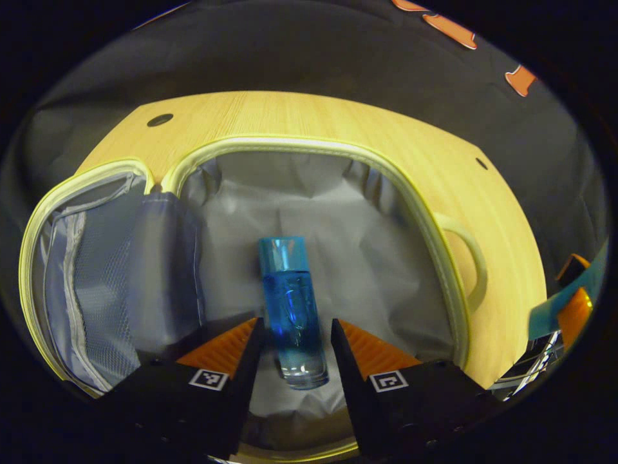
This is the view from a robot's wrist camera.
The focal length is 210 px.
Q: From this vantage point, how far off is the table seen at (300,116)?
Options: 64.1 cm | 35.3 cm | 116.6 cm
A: 35.3 cm
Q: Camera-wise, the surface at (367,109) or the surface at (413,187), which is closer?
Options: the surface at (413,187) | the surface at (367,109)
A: the surface at (413,187)
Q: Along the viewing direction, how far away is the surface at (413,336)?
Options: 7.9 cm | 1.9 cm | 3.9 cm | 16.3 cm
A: 16.3 cm
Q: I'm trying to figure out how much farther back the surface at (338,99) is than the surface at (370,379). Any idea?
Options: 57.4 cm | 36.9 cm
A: 36.9 cm
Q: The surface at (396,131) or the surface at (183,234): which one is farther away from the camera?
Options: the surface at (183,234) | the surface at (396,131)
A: the surface at (396,131)
